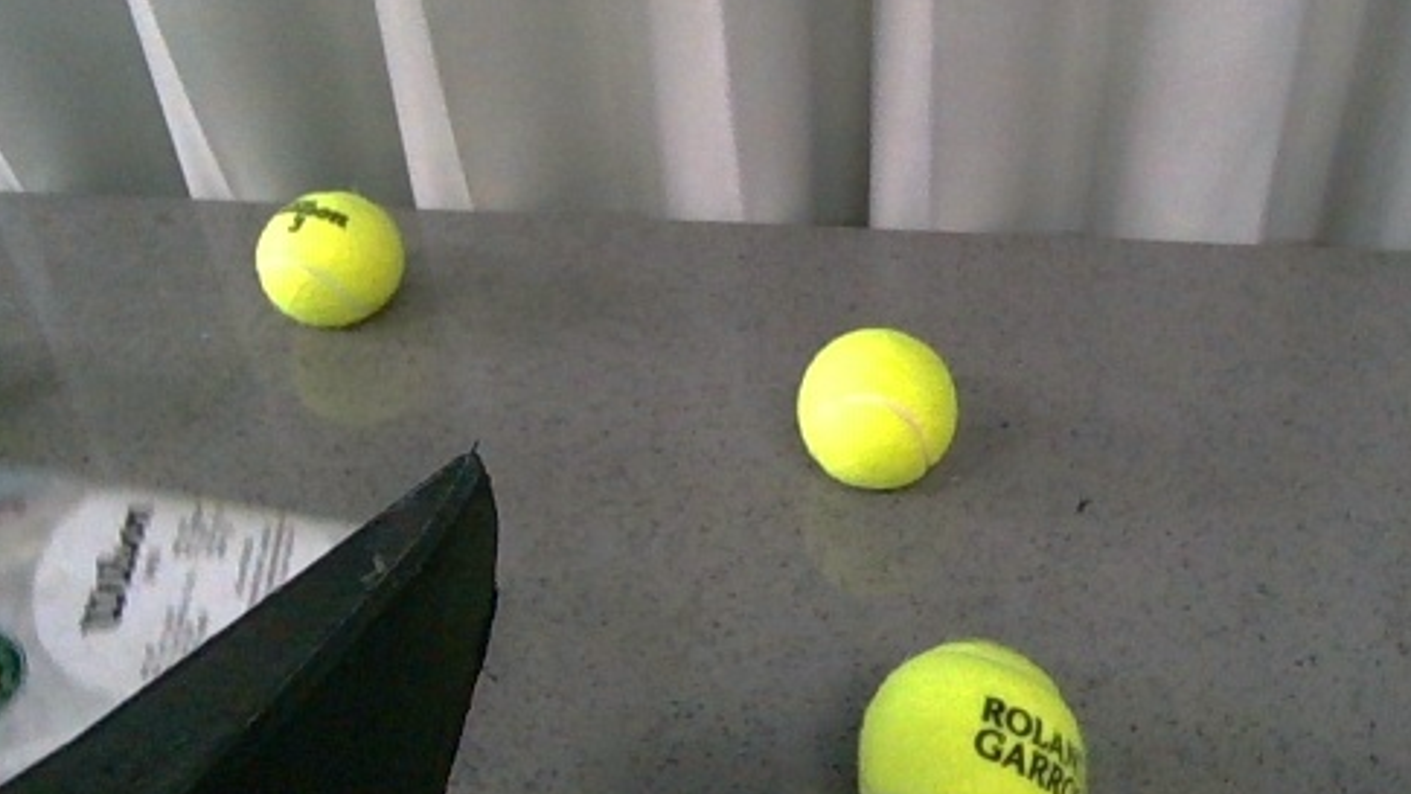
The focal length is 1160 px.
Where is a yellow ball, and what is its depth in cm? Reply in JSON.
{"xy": [970, 746], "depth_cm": 32.2}
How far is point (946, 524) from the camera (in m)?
0.48
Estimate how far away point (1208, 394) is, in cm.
55.8
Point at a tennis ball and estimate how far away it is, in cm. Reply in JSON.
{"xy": [880, 411], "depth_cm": 46.5}
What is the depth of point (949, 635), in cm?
43.1
